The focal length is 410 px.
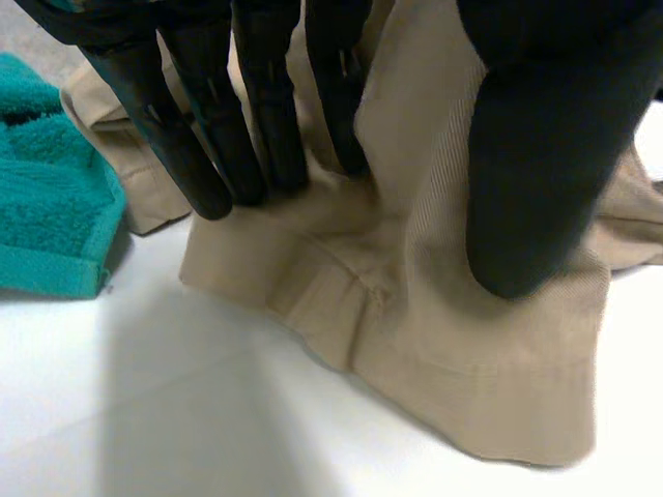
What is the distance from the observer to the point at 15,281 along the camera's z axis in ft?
0.635

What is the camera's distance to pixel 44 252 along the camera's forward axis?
19.7cm

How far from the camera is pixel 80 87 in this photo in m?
0.183

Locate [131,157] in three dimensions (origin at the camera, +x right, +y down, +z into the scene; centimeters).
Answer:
(-10.7, -5.0, 21.4)

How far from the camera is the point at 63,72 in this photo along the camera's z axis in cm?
51.7

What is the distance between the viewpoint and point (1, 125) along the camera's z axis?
229 millimetres

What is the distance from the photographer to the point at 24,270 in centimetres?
19.4

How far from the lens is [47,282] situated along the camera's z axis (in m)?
0.197

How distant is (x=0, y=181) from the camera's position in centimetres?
20.2

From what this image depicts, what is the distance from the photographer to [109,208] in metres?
0.211
